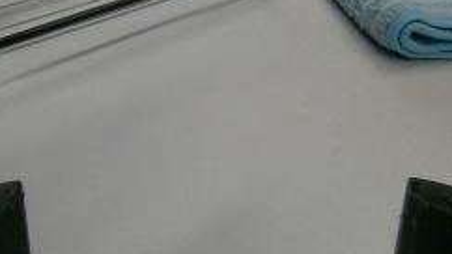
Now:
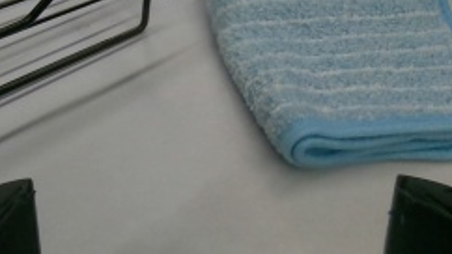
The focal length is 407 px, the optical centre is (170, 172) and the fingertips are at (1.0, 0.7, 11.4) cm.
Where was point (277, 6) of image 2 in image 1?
out of view
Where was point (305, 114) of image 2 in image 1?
[409, 6]
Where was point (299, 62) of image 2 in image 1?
out of view
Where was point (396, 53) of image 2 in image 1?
out of view
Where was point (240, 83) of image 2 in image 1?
out of view
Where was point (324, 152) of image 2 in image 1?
[423, 39]
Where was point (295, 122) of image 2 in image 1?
[403, 11]
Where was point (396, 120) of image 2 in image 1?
out of view
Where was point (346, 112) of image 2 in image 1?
[438, 11]
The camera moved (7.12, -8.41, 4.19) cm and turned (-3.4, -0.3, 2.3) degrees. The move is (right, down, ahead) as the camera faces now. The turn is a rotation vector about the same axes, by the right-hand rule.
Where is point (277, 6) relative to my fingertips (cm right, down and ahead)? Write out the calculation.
Same point in image 1: out of view, so can't triangulate
Depth by eye ≈ 21.9 cm
Right of the camera = (x - centre x) × depth / focal length = (277 - 170) × 21.9 / 407 = 5.8 cm
Down from the camera = (y - centre y) × depth / focal length = (6 - 172) × 21.9 / 407 = -8.9 cm
From the fingertips = (right, down, depth) - fingertips = (5.8, -8.9, 21.9) - (1.0, 0.7, 11.4) = (4.8, -9.6, 10.5) cm
Would the fingertips close on that exact spot? no
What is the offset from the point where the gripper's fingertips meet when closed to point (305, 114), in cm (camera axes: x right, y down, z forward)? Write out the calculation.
Same point in image 1: (409, 6)
Lens distortion: small
Without the rotation = (409, 6) rotated by (3.4, 0.3, -2.3) degrees = (411, -33)
Disparity in y = -33 - 114 = -147 px
Pixels from centre = -33 - 172 = -205 px
Depth = (focal length × move down - pixels from centre × move ahead) / disparity = (407 × (-8.41) - (-205) × 4.19) / (-147) = (-3422.87 - (-858.95)) / (-147) = -2563.92 / (-147) = 17.4 cm
Right of the camera = (x - centre x) × depth / focal length = (305 - 170) × 17.4 / 407 = 5.8 cm
Down from the camera = (y - centre y) × depth / focal length = (114 - 172) × 17.4 / 407 = -2.5 cm
From the fingertips = (right, down, depth) - fingertips = (5.8, -2.5, 17.4) - (1.0, 0.7, 11.4) = (4.8, -3.2, 6.0) cm
Would the fingertips close on that exact spot? no
